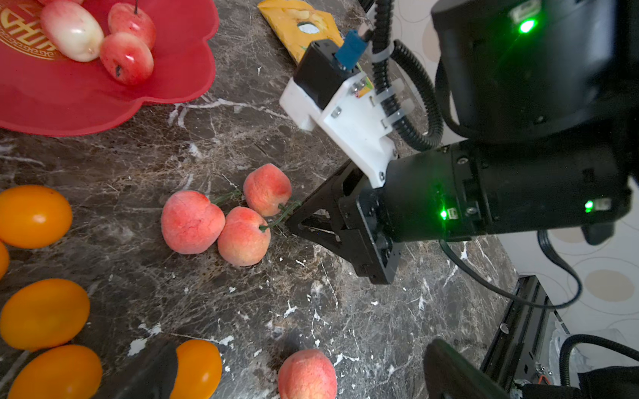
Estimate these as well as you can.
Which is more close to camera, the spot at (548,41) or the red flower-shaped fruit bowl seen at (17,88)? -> The spot at (548,41).
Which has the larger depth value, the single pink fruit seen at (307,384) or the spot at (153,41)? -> The spot at (153,41).
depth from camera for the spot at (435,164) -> Approx. 164 millimeters.
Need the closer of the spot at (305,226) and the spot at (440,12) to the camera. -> The spot at (440,12).
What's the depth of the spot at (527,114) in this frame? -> Approx. 114 millimeters.
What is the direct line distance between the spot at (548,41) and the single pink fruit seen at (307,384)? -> Approx. 200 millimeters.
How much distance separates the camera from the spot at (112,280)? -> Approx. 153 millimeters.
